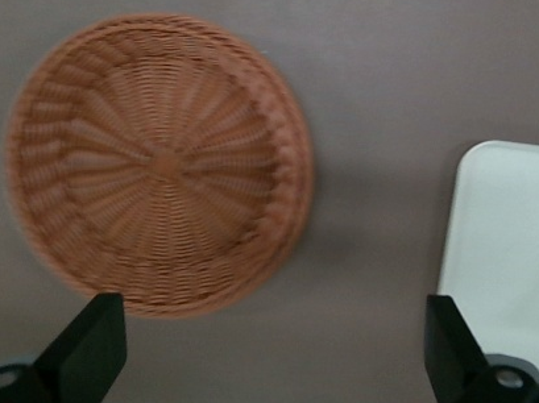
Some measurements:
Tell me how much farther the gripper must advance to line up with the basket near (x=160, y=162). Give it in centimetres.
About 36.1 centimetres.

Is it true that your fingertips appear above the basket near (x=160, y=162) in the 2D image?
No.

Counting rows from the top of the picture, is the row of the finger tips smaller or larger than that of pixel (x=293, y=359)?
The row number is smaller for the finger tips.

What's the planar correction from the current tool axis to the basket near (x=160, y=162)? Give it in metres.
You'd move 0.147 metres to the left and 0.034 metres down.

